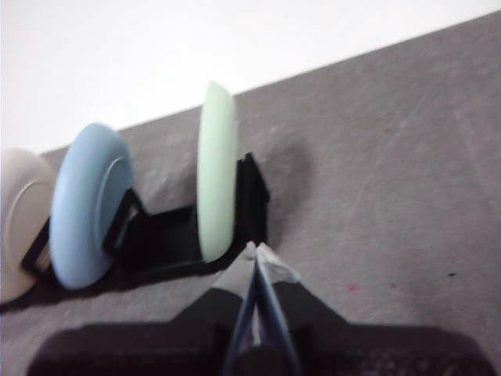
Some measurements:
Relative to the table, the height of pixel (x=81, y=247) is 10.7 cm.
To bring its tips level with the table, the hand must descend 21.1 cm.
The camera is 31.2 cm above the table.
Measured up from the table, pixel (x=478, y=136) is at 0.0 cm.
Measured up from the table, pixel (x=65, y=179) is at 17.2 cm.
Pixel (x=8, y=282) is 6.9 cm above the table.
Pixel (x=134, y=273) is 2.1 cm above the table.
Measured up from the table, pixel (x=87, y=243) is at 10.4 cm.
